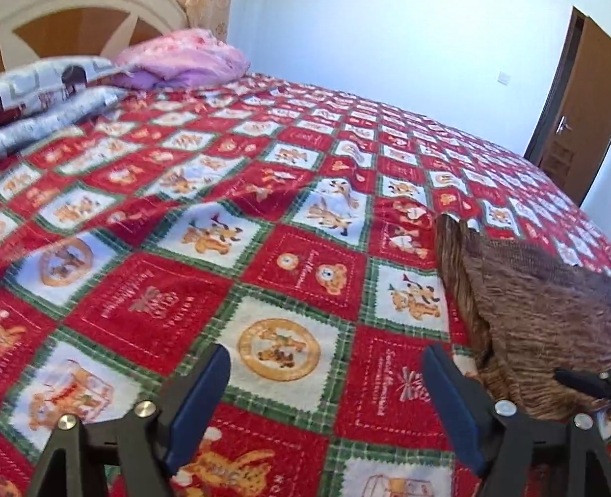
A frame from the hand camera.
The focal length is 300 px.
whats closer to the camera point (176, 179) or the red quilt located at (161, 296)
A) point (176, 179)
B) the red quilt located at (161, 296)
B
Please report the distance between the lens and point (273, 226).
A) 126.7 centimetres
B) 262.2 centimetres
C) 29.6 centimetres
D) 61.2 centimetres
C
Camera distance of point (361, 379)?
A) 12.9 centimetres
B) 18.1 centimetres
B
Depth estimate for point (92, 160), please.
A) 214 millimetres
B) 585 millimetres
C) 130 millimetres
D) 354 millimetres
D
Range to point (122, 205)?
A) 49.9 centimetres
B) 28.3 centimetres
B
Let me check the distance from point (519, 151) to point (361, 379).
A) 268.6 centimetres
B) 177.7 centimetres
A
